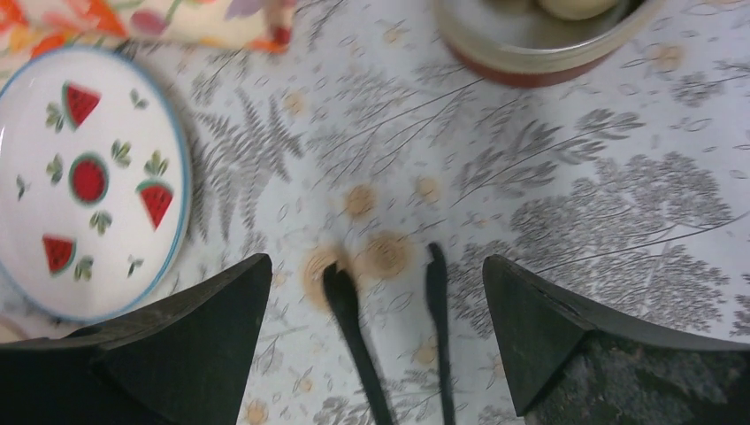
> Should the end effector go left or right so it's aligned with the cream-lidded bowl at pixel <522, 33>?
I'm going with right.
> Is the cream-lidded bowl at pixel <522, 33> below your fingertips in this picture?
No.
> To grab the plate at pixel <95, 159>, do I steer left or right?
Left, no doubt.
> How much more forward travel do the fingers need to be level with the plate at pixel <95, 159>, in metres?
I'd say 0.142 m.
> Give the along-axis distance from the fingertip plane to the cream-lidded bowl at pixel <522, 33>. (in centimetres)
The cream-lidded bowl at pixel <522, 33>: 14.1 cm.
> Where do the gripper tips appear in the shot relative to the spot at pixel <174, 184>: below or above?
In the shot, the gripper tips are below the spot at pixel <174, 184>.
